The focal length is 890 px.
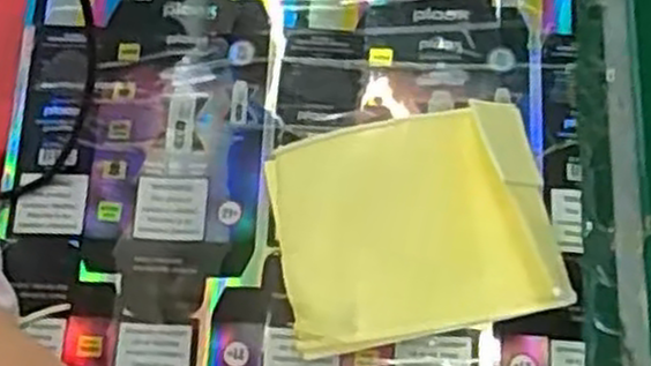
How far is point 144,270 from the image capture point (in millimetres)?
482

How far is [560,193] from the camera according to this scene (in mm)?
475

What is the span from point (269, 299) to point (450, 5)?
19.7 centimetres

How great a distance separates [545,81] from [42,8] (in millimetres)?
299

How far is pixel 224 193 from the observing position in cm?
48.9

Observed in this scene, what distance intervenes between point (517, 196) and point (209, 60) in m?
0.193

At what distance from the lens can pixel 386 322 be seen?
1.473ft

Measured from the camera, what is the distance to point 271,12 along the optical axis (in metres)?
0.520

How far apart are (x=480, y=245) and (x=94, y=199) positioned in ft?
0.700

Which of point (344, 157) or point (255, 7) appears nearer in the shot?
point (344, 157)

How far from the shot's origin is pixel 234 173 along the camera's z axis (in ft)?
1.612

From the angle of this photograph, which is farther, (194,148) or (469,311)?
(194,148)

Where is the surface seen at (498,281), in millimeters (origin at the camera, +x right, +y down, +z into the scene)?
(87, 50, 448)

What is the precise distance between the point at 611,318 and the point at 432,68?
0.166 metres

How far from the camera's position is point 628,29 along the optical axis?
509 mm

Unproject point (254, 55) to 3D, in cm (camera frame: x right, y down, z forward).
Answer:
(-4.1, -7.3, 51.0)

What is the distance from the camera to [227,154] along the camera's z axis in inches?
19.55

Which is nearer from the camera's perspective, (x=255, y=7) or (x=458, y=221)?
(x=458, y=221)

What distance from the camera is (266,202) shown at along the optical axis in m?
0.482

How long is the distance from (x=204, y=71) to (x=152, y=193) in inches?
3.05

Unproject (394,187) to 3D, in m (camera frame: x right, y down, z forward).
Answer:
(0.036, 0.002, 0.463)
